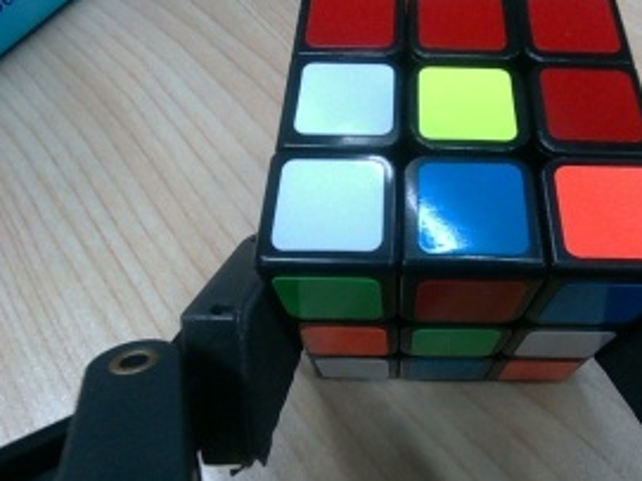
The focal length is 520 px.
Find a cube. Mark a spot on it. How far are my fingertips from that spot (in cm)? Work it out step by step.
Where the fingertips would meet: pixel (435, 271), depth ≈ 11.2 cm
Cube: pixel (328, 223), depth ≈ 6.0 cm
Forward = object depth − fingertip depth = 6.0 − 11.2 = -5.2 cm
Right of the fingertips ≈ -1.7 cm
Down from the fingertips ≈ -0.9 cm
Total distance = √(forward² + right² + down²) = √((-5.2)² + (-1.7)² + (-0.9)²) = 5.5 cm
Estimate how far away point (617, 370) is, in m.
0.081
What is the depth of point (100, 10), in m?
0.174
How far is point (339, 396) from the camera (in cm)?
11.2
